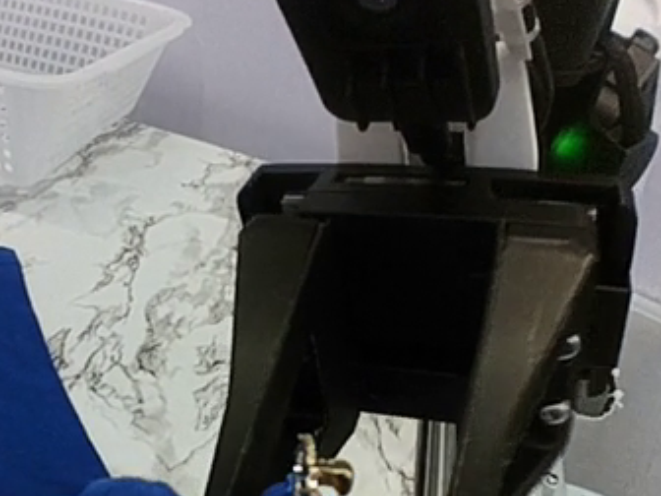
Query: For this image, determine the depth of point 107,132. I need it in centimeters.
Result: Approx. 57.2 centimeters.
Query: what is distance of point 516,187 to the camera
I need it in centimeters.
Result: Approx. 16.4 centimeters.
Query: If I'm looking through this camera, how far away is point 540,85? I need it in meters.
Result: Approx. 0.188 meters.
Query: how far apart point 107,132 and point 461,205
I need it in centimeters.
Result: Approx. 48.8 centimeters.
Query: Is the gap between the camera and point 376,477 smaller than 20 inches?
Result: Yes.
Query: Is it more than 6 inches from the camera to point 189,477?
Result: Yes.
